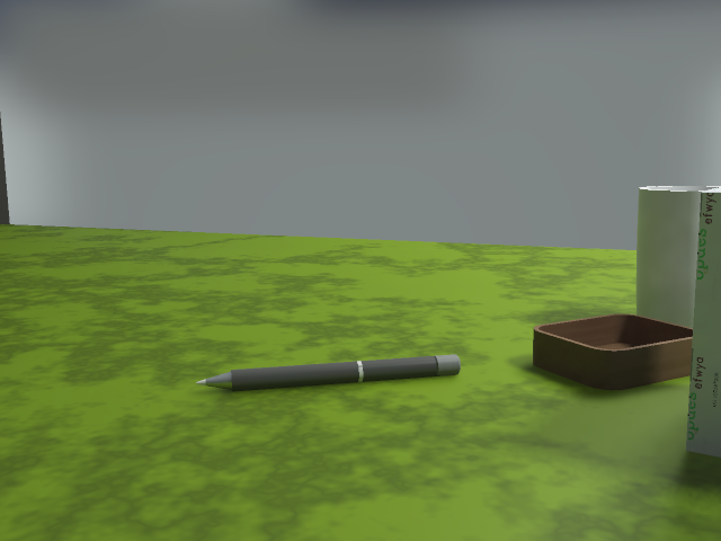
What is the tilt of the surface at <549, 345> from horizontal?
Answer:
90°
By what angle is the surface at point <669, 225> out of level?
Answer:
90°
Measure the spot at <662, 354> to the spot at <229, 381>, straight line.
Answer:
0.204 metres
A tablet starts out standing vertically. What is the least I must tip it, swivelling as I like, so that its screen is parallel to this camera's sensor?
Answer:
9°
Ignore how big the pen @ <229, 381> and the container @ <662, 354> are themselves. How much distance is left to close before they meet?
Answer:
0.043 metres
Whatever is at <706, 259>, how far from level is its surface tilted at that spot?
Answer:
90°
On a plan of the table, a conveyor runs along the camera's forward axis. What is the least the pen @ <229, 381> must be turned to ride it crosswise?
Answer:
12°
